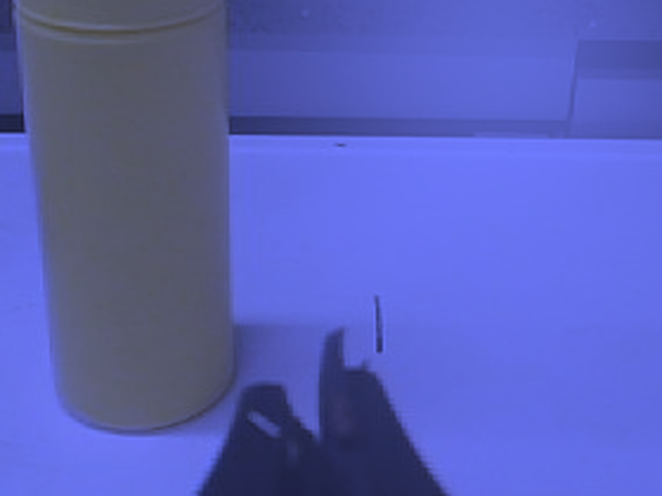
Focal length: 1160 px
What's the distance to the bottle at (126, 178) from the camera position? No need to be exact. 13 inches
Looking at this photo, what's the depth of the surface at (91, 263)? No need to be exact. 14 inches
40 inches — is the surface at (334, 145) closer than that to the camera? yes
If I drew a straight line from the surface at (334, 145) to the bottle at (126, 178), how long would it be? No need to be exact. 10 inches
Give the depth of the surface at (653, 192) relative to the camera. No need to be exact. 22 inches
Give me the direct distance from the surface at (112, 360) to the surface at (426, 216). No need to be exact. 8 inches
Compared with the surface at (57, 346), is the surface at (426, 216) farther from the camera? yes
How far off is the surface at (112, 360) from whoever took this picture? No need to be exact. 15 inches
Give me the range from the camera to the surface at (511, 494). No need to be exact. 15 inches
